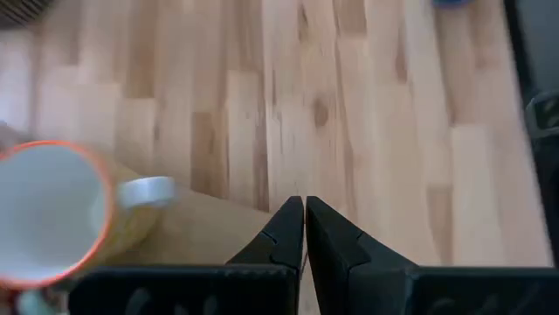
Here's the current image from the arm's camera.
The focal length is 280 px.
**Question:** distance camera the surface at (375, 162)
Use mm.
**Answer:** 331 millimetres

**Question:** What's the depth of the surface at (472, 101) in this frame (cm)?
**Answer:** 34.7 centimetres

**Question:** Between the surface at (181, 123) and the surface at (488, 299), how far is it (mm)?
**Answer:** 334 millimetres

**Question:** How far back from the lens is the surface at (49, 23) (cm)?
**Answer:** 34.7 centimetres

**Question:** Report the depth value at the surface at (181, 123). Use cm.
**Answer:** 33.1 centimetres

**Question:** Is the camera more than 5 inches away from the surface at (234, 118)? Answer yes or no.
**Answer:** Yes

